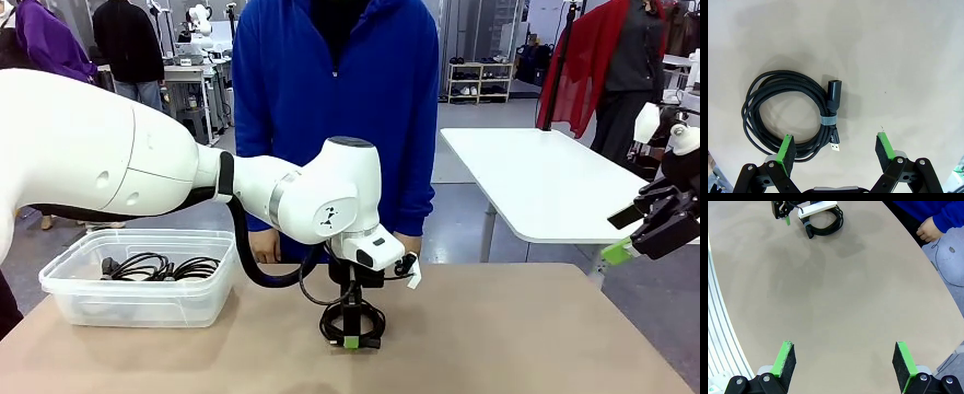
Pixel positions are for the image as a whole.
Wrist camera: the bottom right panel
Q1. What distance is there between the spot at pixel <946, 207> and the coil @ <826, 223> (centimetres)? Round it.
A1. Roughly 45 cm in a straight line.

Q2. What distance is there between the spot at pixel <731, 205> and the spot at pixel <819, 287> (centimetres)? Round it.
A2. Roughly 48 cm in a straight line.

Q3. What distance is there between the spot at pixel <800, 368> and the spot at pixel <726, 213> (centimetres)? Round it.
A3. Roughly 59 cm in a straight line.

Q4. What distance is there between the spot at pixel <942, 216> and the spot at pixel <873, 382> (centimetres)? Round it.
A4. Roughly 62 cm in a straight line.

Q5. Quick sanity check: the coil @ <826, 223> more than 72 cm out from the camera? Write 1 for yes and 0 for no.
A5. 0

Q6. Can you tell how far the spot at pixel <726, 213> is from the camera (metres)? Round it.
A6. The depth is 0.51 m.

